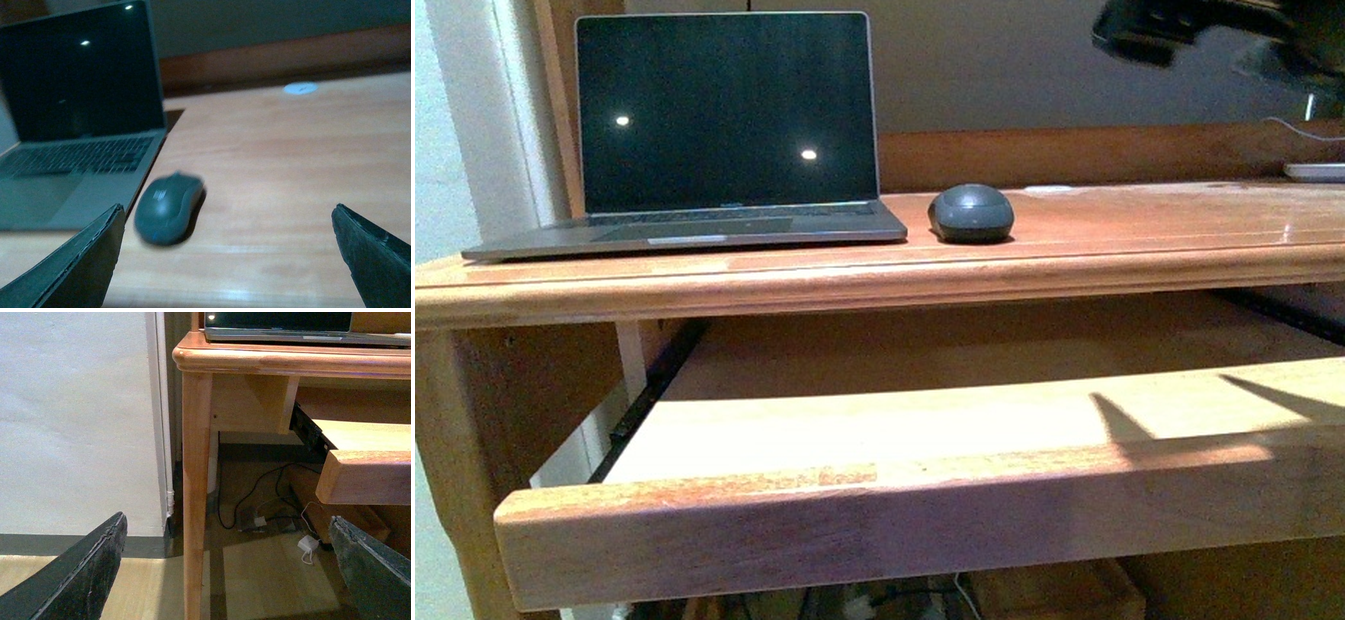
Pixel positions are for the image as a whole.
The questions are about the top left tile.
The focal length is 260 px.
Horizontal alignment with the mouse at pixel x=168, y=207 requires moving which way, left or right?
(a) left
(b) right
a
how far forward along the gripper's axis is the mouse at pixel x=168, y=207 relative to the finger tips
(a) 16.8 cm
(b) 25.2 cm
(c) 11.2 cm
c
